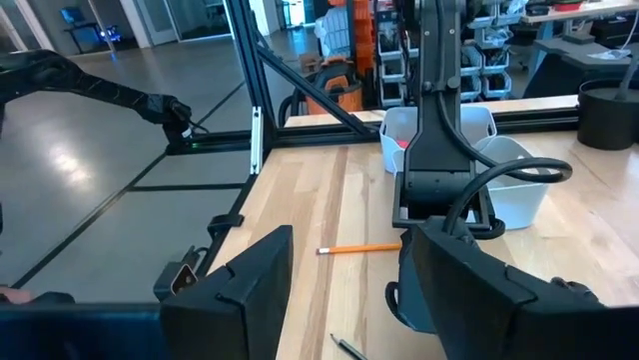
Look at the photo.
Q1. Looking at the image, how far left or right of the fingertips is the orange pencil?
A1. Estimate: 6.7 cm to the right.

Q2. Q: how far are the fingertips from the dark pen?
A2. Around 28.7 cm to the dark pen.

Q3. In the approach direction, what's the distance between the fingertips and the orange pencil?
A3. It's 30.4 cm.

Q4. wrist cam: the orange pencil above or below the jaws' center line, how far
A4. Go 19.2 cm down.

